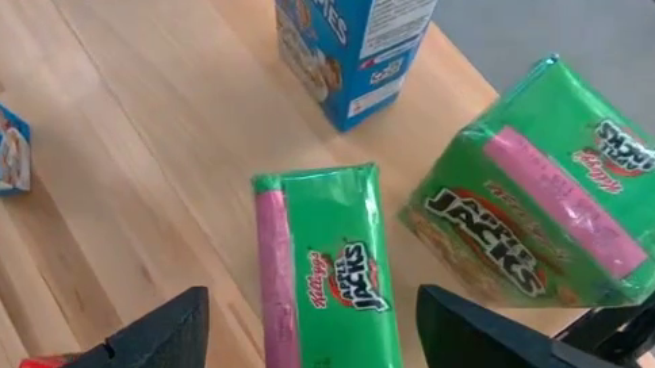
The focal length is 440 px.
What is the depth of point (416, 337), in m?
0.240
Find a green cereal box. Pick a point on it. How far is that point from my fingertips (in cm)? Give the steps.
Where the fingertips would meet: pixel (319, 302), depth ~ 10.9 cm
Green cereal box: pixel (552, 207), depth ~ 13.0 cm
Ahead = object depth - fingertip depth = 13.0 - 10.9 = 2.1 cm
Right of the fingertips ~ 7.2 cm
Down from the fingertips ~ -2.5 cm
Straight-line distance = sqrt(ahead**2 + right**2 + down**2) = sqrt(2.1**2 + 7.2**2 + (-2.5)**2) = 7.9 cm
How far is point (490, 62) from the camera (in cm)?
136.9
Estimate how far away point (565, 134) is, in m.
0.133
